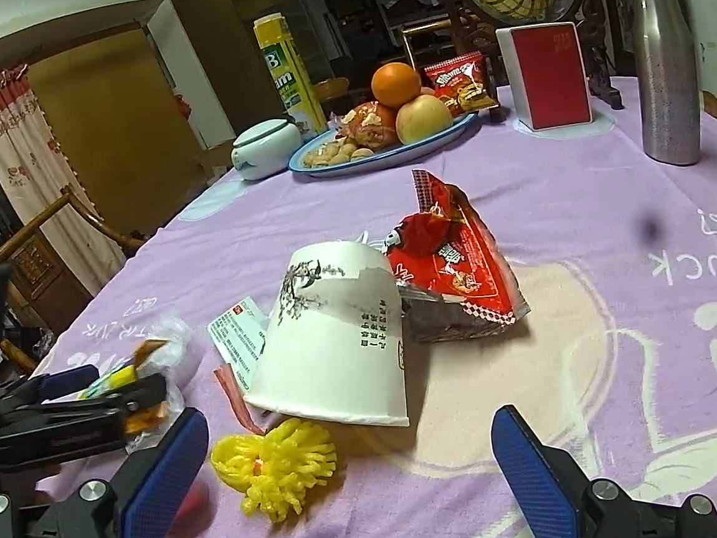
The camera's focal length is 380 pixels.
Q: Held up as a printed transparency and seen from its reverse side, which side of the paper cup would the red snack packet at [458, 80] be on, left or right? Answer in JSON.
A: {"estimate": "left"}
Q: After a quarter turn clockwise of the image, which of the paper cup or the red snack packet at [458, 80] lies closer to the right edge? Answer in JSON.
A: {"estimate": "the red snack packet"}
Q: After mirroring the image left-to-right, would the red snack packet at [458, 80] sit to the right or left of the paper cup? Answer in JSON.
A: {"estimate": "left"}
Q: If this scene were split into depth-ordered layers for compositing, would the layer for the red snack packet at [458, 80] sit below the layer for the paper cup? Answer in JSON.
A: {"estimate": "yes"}
